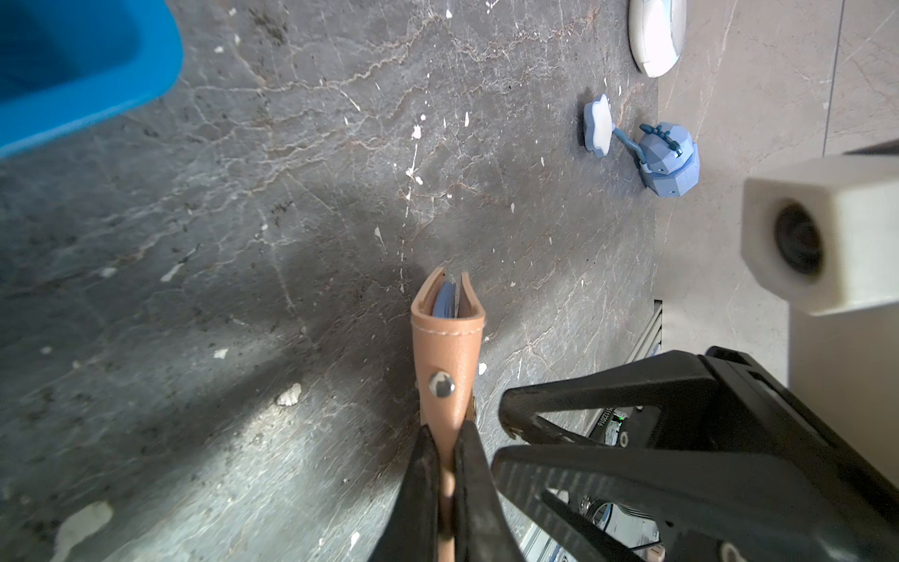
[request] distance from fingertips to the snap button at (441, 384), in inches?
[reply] 1.0 in
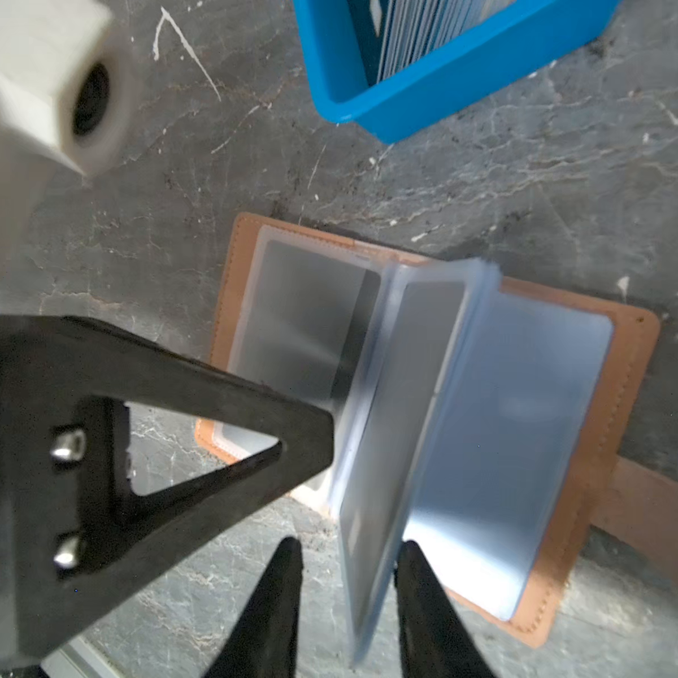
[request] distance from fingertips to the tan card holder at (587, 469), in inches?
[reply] 3.0 in
